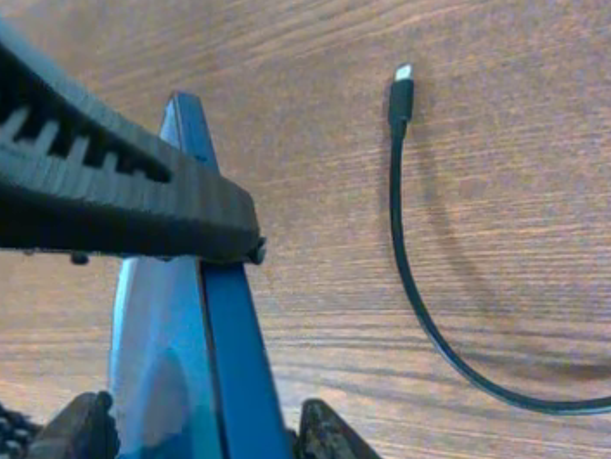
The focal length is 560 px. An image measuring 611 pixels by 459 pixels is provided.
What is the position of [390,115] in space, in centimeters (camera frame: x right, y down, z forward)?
(3.5, -5.0, 25.4)

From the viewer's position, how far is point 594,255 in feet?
0.72

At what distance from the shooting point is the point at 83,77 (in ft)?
1.19

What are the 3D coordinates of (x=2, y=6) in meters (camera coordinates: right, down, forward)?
(-0.246, -0.183, 0.418)

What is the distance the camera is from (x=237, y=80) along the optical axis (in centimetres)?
30.1

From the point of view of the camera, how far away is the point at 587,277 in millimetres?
221

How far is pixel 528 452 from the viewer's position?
22.5 centimetres

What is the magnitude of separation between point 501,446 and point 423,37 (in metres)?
0.17

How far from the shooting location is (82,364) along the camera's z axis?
339 mm

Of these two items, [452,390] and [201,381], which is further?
[452,390]

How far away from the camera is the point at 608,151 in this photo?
222 mm

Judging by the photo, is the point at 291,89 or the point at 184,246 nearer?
the point at 184,246

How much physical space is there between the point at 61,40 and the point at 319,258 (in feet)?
0.85

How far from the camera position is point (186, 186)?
0.08 metres

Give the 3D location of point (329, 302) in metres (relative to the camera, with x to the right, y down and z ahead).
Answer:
(0.010, 0.033, 0.266)

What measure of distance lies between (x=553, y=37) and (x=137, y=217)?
21.2cm

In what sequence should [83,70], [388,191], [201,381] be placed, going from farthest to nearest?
[83,70] → [388,191] → [201,381]

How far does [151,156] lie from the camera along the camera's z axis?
0.08m

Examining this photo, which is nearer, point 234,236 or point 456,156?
point 234,236

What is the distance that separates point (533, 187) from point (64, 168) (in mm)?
203

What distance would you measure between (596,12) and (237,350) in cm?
21.3

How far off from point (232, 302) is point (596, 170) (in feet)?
0.60

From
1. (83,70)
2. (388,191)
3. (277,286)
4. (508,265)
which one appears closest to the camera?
(508,265)
